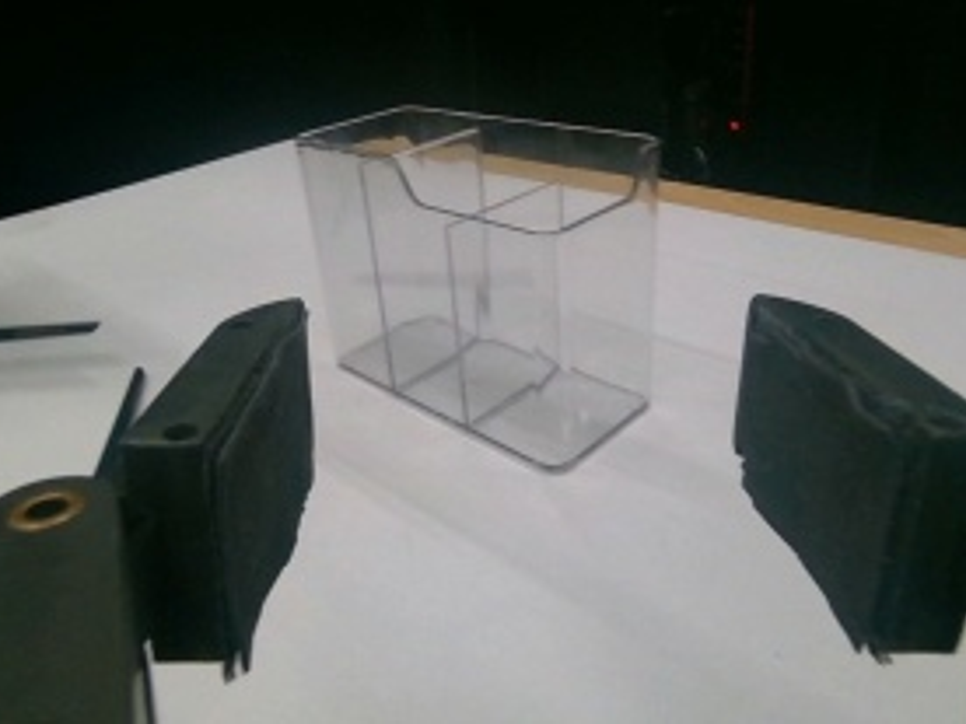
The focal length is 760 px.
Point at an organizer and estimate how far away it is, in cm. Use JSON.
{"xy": [481, 288], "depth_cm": 24.4}
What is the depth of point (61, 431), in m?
0.31
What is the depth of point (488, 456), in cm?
26.8
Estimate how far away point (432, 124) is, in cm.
31.5
